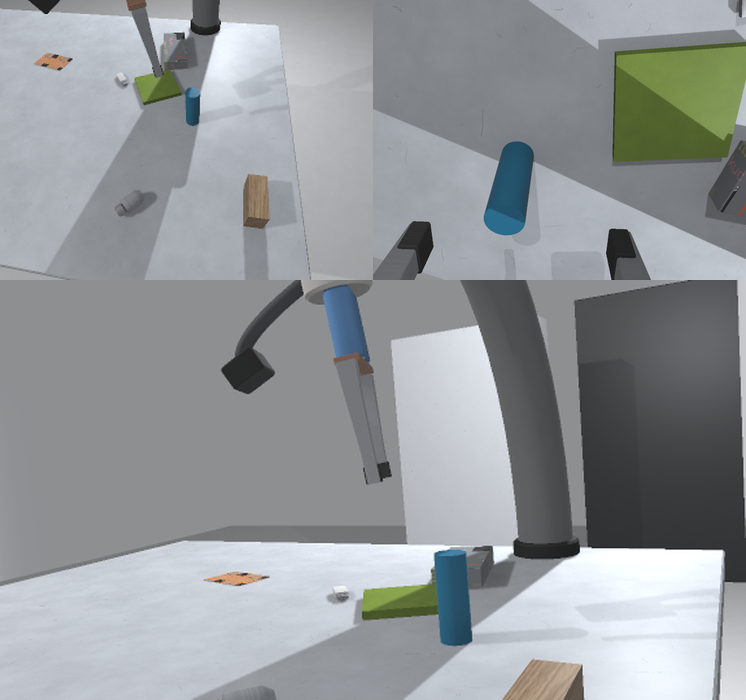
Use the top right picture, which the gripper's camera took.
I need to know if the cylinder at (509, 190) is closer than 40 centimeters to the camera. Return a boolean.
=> true
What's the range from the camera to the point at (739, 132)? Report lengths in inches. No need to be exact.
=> roughly 11 inches
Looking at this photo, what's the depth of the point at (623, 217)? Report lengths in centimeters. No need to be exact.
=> roughly 33 centimeters
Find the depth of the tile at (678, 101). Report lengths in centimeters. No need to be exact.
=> roughly 25 centimeters
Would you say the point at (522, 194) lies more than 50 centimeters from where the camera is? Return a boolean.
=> false
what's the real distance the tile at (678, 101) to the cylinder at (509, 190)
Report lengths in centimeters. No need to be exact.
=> roughly 14 centimeters
